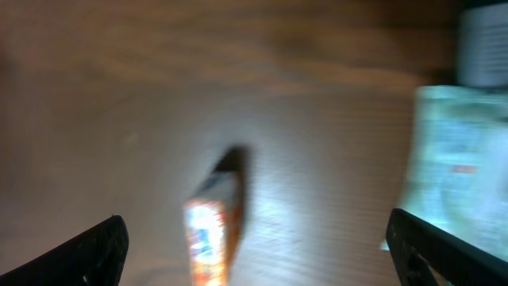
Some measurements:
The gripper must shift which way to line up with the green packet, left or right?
right

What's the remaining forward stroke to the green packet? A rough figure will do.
~63 mm

